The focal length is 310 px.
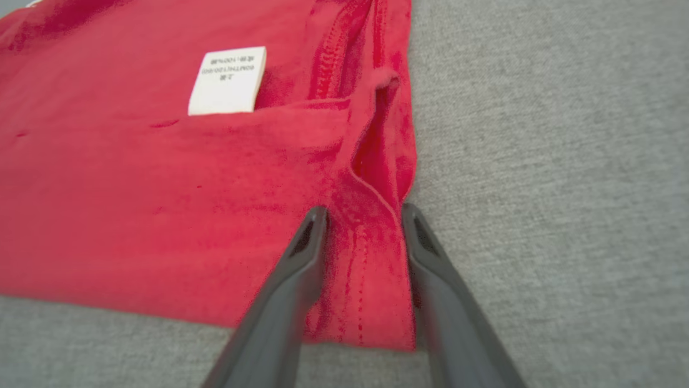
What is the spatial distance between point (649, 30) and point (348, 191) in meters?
0.128

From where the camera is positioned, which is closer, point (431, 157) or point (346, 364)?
point (346, 364)

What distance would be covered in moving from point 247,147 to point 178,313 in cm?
6.0

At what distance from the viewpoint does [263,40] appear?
152 mm

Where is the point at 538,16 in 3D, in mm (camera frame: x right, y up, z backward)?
(80, 73, -122)

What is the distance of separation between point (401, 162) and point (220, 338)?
3.05 inches

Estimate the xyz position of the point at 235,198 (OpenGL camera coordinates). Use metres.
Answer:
(-0.038, -0.002, -0.110)

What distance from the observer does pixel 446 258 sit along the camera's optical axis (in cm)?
8.0

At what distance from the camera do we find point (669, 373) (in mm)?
62

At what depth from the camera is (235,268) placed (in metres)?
0.099

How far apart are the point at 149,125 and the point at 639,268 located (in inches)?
6.88

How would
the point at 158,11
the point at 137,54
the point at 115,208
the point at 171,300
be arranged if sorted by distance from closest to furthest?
the point at 171,300 < the point at 115,208 < the point at 137,54 < the point at 158,11

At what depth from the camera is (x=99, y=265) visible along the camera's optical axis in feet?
0.367

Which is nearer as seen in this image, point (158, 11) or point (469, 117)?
point (469, 117)

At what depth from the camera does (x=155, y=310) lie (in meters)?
0.101

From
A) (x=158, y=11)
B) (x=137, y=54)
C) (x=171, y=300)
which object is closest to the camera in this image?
(x=171, y=300)

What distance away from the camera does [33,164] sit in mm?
141

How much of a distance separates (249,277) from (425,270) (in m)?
0.054

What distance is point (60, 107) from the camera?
0.541 feet

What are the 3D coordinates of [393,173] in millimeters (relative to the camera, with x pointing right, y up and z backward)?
(16, 7, -98)

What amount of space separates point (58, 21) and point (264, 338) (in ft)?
0.986

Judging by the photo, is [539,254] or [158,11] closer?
[539,254]

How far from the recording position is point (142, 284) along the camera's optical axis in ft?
0.341
